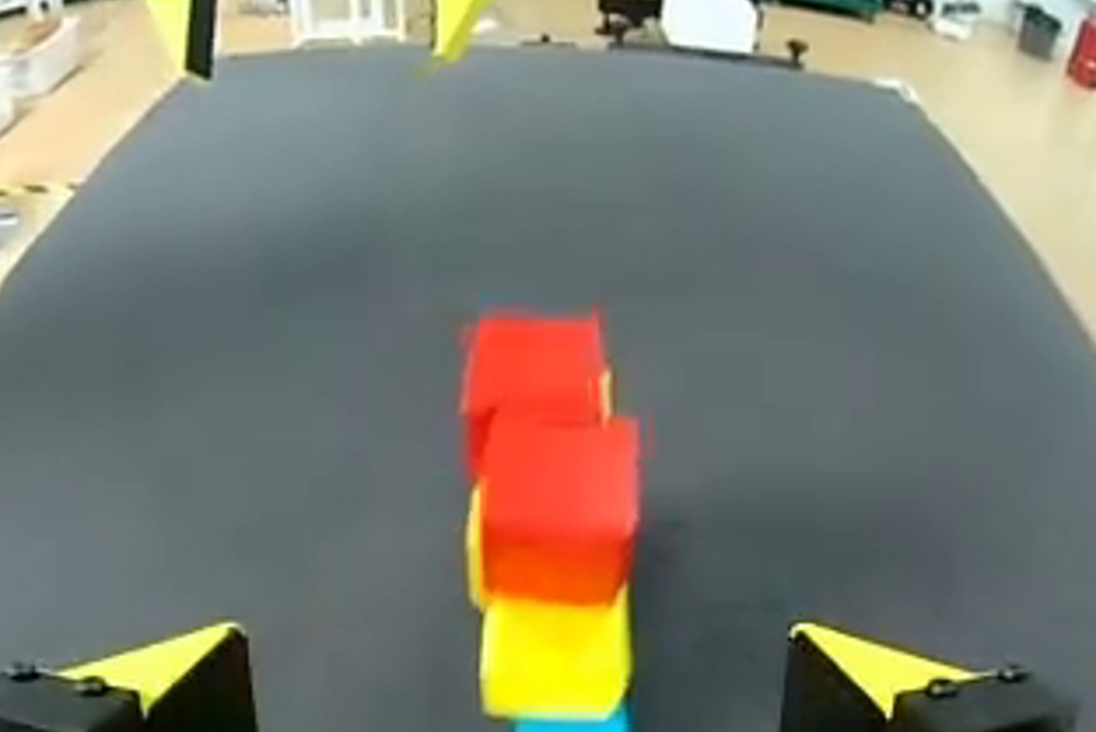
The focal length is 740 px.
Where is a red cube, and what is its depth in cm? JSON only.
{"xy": [558, 481], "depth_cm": 14.3}
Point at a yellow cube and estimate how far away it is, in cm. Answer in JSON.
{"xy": [558, 663], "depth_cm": 14.9}
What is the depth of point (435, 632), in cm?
24.1
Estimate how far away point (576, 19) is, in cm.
288.0
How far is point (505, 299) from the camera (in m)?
0.368
